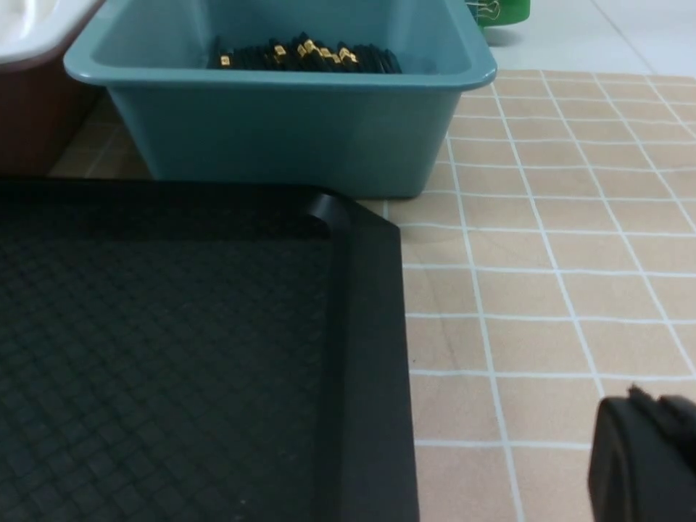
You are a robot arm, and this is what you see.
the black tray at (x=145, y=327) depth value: 0.329 m
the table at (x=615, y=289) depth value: 0.364 m
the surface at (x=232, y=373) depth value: 0.305 m
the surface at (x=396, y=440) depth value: 0.241 m
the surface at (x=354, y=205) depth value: 0.381 m
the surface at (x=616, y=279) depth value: 0.371 m
